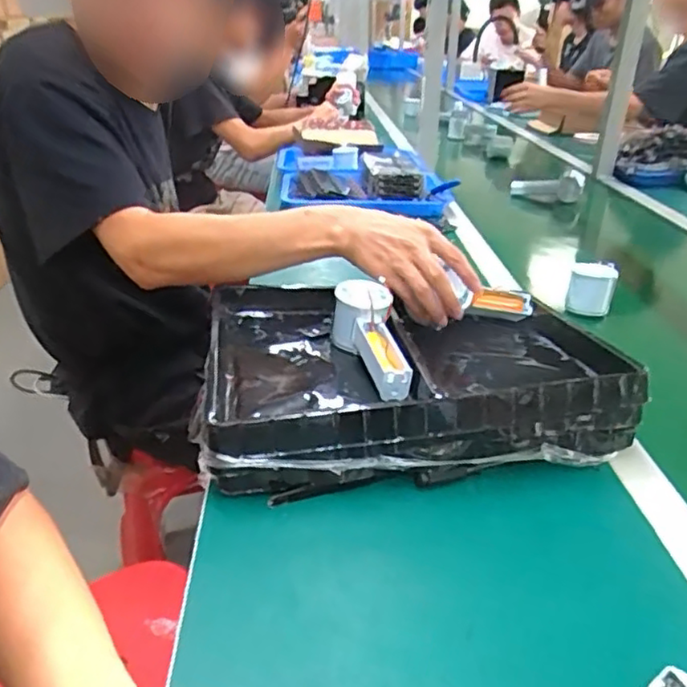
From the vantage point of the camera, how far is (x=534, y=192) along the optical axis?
4.739 feet

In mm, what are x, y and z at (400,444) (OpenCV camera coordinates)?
(46, 82, 511)

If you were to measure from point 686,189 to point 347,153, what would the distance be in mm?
804

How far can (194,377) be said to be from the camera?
964mm

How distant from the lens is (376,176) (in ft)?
4.210

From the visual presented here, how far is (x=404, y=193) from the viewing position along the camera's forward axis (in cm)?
129.7

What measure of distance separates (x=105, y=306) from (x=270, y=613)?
2.112ft

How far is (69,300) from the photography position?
0.889 meters

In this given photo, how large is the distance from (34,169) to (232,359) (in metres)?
0.321

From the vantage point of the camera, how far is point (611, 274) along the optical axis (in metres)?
0.834

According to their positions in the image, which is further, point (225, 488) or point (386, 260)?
point (386, 260)

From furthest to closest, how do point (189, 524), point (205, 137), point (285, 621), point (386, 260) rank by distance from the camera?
point (205, 137)
point (189, 524)
point (386, 260)
point (285, 621)

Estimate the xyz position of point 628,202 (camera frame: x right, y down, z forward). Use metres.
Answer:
(0.619, -0.304, 1.400)

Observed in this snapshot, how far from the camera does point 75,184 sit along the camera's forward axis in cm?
71.6

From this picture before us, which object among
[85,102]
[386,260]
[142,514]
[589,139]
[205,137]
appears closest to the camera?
[386,260]

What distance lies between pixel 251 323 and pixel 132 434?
0.421m

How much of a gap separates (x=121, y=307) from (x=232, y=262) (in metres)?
0.305

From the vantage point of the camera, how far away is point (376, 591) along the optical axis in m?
0.430

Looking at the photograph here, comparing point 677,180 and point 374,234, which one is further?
point 677,180

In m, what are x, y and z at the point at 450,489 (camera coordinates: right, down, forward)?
(0.090, 0.124, 0.529)

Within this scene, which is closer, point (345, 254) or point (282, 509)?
point (282, 509)

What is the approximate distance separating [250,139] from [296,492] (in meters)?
1.442

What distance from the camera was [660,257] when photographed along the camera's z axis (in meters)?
1.364
